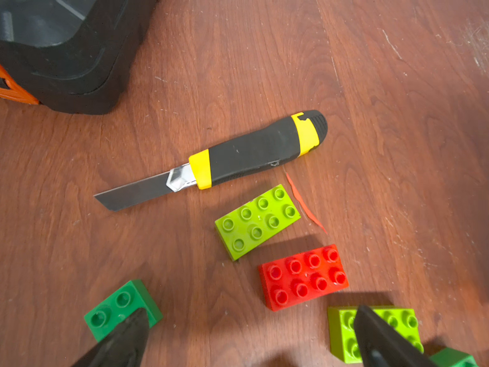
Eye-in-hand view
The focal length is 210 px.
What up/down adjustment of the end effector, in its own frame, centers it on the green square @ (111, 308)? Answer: Move the gripper 3.3 centimeters down.
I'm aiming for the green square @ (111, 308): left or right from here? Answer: My answer: left.
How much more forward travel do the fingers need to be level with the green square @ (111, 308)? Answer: That'd be 2.6 centimeters.
